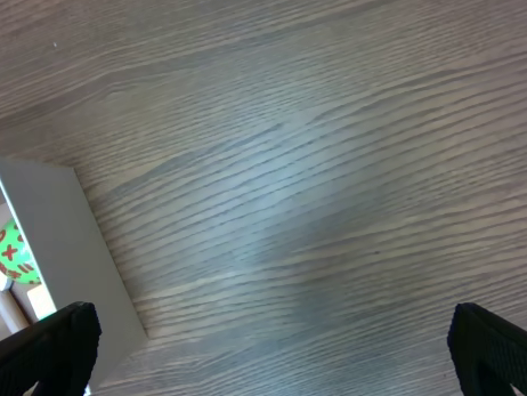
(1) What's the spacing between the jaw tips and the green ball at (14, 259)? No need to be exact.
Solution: around 0.29 m
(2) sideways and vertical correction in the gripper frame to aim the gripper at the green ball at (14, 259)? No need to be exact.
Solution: 0.21 m left; 0.11 m down
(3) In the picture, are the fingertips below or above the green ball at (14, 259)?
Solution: below
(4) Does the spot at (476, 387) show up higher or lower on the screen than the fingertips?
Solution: lower
